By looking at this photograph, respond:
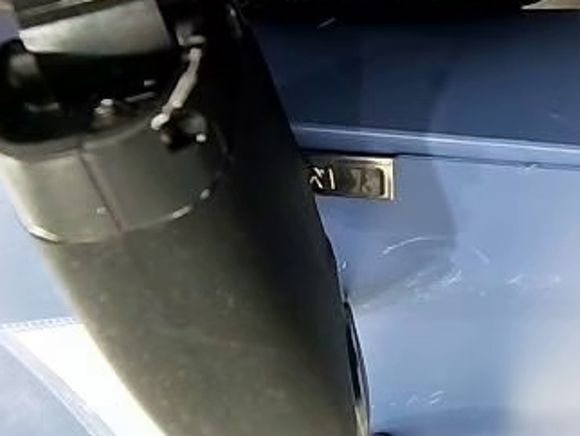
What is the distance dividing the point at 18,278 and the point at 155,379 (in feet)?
0.230

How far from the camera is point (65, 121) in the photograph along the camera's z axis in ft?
0.205

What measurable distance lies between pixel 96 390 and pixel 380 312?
0.084 metres

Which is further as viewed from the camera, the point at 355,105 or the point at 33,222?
the point at 355,105

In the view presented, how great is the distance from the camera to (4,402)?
0.172 metres

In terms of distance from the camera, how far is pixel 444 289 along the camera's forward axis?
0.130m

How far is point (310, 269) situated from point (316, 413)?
0.083 ft

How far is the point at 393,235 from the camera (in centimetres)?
11.6

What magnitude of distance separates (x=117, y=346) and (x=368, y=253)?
62 millimetres

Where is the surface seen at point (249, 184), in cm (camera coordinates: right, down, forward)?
(-0.5, -0.4, 6.4)

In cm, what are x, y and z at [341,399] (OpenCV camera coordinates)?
(0.8, 2.9, 9.1)

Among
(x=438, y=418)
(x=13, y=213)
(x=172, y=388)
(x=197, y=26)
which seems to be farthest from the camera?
(x=438, y=418)

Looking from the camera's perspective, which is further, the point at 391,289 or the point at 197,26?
the point at 391,289

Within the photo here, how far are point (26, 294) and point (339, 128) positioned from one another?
8.7 centimetres

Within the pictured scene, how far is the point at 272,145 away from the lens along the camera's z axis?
0.220 feet

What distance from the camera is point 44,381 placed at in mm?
164

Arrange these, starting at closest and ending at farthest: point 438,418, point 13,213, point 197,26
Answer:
point 197,26 < point 13,213 < point 438,418

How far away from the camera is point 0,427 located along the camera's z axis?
0.181m

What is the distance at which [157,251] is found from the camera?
6.3 centimetres

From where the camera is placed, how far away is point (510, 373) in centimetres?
17.0

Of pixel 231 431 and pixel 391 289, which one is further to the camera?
pixel 391 289

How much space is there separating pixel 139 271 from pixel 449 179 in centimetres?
5.9

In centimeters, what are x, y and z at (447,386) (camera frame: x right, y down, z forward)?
(5.2, 5.6, 18.5)
